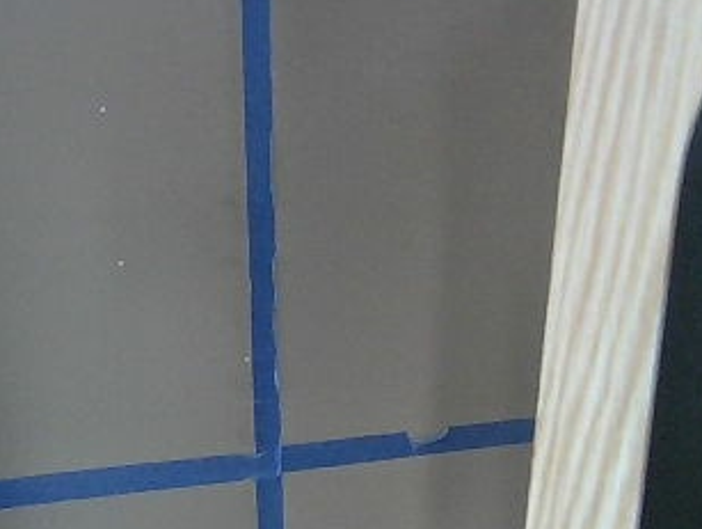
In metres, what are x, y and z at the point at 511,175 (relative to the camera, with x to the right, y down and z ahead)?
(0.057, -0.031, 0.393)

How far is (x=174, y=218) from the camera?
34.9cm

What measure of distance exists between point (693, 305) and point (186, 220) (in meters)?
0.243

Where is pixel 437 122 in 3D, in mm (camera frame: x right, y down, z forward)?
(30, -49, 380)

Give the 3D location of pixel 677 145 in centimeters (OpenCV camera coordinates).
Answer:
(6.1, -2.2, 20.8)

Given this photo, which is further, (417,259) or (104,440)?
(417,259)

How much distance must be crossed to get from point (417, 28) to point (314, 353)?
116 mm

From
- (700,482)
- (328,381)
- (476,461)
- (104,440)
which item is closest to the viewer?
(700,482)

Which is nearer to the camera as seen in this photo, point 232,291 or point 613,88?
point 613,88

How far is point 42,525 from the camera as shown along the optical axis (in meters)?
0.342

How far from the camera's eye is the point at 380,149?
1.225 ft

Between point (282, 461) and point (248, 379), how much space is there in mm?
33

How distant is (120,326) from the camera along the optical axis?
0.346 meters

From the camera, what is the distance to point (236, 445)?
1.196 feet

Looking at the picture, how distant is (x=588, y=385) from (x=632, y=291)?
0.079 ft

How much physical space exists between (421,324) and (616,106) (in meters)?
0.172

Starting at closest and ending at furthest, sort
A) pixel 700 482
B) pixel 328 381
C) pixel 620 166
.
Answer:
pixel 700 482 → pixel 620 166 → pixel 328 381

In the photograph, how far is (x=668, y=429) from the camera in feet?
0.426

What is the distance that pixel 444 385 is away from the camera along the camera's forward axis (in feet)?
1.285

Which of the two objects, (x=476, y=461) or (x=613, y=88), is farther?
(x=476, y=461)

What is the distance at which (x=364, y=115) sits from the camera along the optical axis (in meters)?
0.370

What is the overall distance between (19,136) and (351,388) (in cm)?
14.1

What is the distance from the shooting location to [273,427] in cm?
36.9
